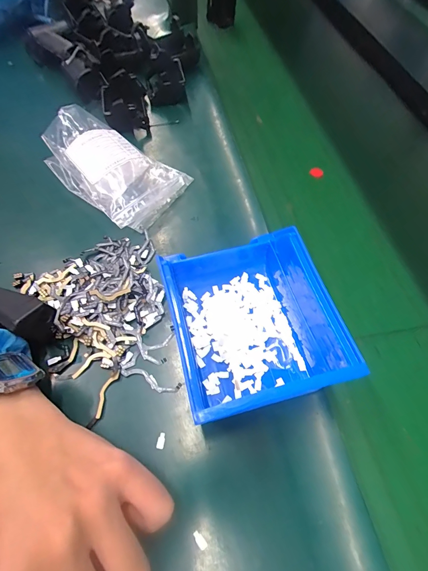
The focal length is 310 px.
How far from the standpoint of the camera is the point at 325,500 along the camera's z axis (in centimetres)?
20.9

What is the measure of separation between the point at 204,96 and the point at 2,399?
0.450m

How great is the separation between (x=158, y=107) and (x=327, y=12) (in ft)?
1.893

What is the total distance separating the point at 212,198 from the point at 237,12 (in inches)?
20.81

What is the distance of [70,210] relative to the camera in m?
0.348

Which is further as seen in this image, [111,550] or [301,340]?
[301,340]

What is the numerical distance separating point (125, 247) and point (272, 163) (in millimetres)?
228

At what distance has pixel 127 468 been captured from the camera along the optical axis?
0.176 metres

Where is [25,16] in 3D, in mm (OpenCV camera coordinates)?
(-365, -519, 597)

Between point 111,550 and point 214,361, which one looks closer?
point 111,550

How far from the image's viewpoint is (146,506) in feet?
0.571

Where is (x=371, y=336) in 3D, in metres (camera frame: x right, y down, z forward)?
(0.146, 0.047, 0.285)

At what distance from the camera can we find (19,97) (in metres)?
0.569

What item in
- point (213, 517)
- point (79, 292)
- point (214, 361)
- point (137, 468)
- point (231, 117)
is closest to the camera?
point (137, 468)

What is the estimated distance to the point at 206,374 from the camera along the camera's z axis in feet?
0.814

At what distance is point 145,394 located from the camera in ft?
0.807

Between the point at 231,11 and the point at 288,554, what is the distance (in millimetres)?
832

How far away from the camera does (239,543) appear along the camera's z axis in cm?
20.1

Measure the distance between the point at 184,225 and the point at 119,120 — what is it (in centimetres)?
18.2

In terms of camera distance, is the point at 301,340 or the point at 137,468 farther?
the point at 301,340

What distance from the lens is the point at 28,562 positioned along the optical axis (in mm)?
134

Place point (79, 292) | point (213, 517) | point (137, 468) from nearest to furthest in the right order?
point (137, 468) → point (213, 517) → point (79, 292)

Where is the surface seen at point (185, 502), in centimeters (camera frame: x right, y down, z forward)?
(-2.0, 14.8, 21.2)
